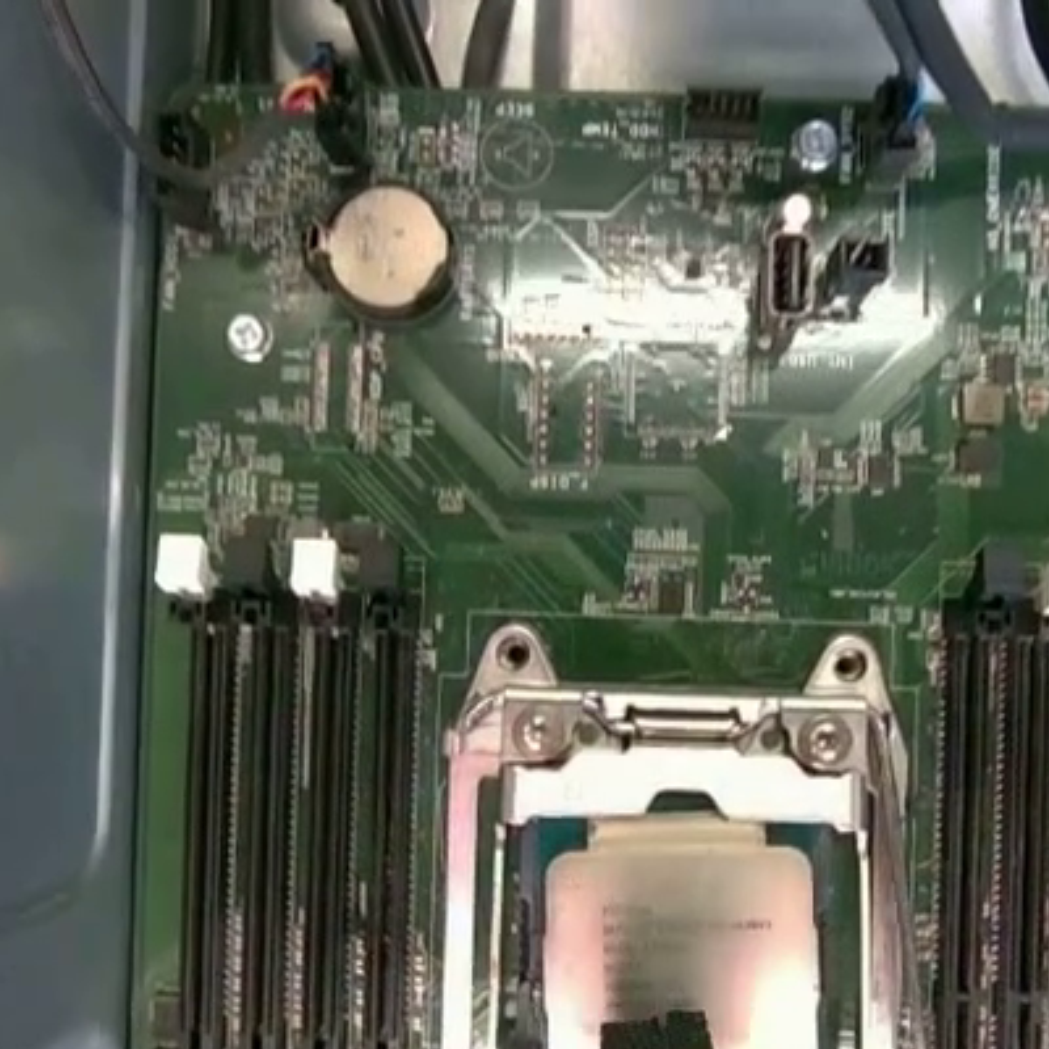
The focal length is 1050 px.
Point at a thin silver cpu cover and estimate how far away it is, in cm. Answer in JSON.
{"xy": [675, 911], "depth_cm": 16.5}
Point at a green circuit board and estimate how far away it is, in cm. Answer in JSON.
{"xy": [583, 447], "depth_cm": 17.5}
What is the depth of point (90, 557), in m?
0.161
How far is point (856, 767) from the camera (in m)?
0.169
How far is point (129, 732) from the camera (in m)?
0.171
